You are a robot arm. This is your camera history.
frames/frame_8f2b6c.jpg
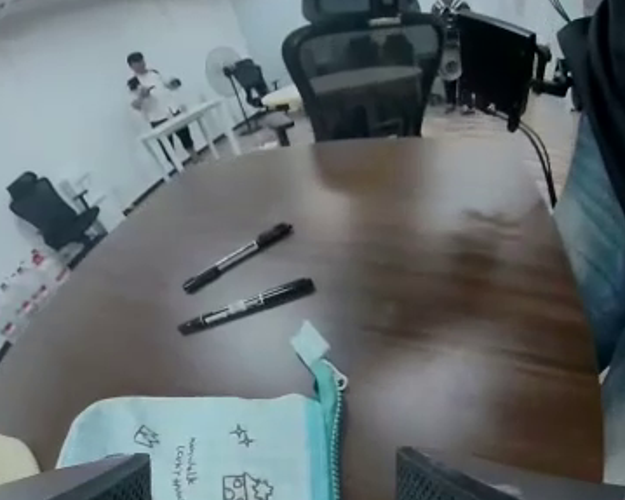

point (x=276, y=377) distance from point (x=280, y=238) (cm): 18.2
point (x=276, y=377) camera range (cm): 18.2
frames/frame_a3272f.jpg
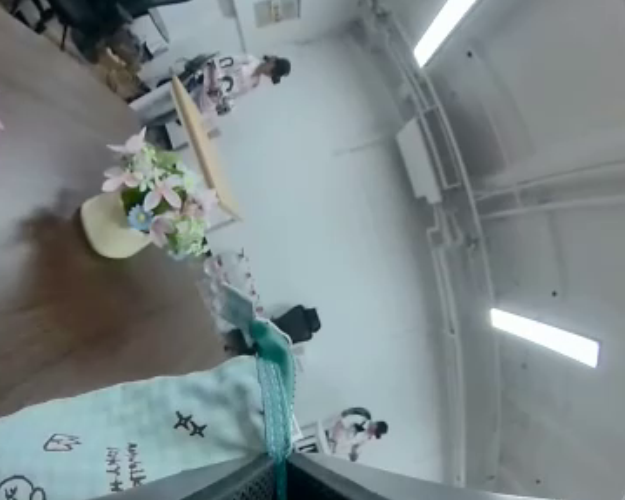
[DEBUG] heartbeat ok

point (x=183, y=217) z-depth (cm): 39.3
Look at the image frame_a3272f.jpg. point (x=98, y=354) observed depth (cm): 26.0
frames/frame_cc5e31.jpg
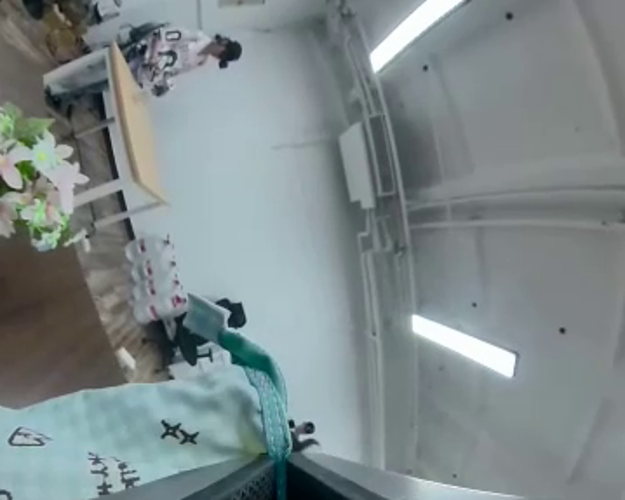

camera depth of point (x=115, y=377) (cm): 49.2
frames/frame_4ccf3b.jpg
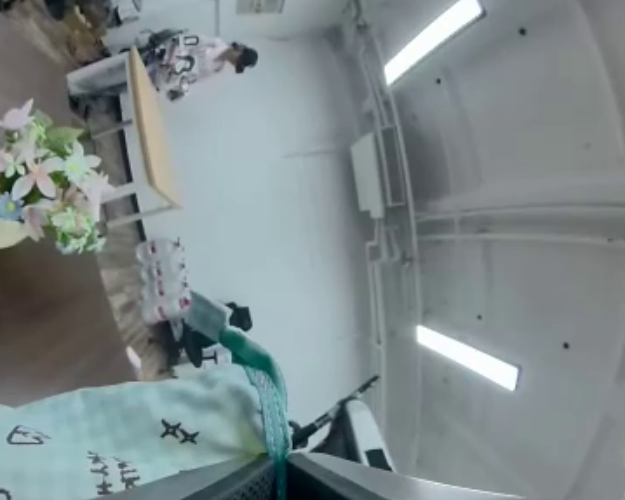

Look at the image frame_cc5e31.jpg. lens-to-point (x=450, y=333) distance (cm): 224.5
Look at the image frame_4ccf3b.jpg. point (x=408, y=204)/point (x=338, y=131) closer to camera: point (x=408, y=204)
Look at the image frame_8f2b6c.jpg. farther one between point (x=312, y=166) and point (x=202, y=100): point (x=202, y=100)
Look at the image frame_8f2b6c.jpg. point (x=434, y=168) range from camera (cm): 39.8
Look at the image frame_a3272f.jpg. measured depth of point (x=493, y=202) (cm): 302.0
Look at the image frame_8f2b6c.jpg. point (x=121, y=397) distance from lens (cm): 17.3
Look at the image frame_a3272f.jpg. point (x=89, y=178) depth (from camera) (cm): 39.2
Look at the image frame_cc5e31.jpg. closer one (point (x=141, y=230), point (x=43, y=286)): point (x=43, y=286)
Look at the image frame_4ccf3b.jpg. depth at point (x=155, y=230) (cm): 303.8
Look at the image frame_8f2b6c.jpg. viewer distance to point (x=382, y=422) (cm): 14.2
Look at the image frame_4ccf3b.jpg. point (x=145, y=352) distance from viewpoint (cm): 214.1
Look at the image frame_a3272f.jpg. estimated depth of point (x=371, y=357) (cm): 351.8
